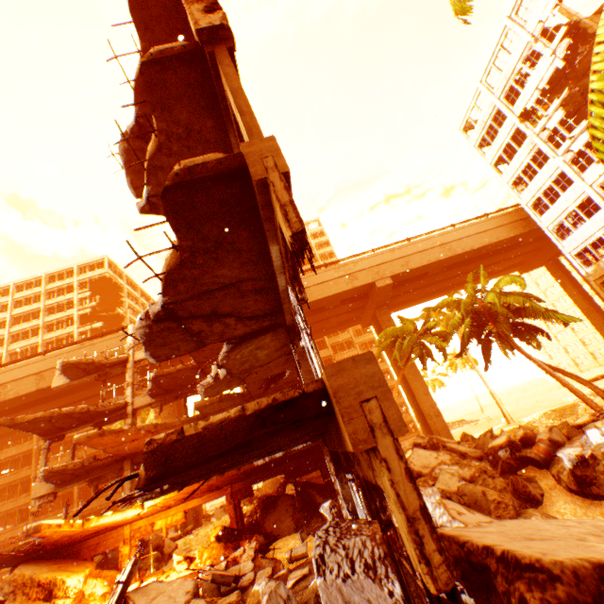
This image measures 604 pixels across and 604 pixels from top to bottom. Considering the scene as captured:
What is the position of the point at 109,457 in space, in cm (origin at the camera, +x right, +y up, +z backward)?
(-1019, -820, -1595)

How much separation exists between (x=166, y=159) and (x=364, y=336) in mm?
52660

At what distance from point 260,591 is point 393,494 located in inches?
218

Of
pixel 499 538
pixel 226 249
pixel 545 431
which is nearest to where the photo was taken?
pixel 499 538

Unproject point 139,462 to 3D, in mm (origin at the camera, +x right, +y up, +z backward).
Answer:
(-8751, -8650, -16234)

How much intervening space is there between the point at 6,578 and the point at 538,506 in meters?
19.2

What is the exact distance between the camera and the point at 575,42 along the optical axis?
2602 centimetres

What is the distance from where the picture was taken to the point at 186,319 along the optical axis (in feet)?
20.9

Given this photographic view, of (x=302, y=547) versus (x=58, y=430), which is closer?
(x=302, y=547)

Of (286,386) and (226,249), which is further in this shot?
(286,386)

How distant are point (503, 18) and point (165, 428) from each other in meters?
40.3

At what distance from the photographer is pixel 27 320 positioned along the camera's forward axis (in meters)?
49.4

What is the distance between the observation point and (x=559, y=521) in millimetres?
4195

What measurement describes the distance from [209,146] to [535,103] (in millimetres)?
33949

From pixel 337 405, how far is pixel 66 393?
123 ft

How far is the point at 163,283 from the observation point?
5199 mm

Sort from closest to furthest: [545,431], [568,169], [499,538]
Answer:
[499,538] → [545,431] → [568,169]

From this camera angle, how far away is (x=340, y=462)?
650cm

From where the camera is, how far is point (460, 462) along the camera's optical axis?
40.0 feet

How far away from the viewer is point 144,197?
7.11 m

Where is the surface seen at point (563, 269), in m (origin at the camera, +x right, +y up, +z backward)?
(32.09, 3.99, -37.00)

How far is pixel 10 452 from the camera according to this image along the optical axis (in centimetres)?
3828

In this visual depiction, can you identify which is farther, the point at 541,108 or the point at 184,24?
the point at 541,108
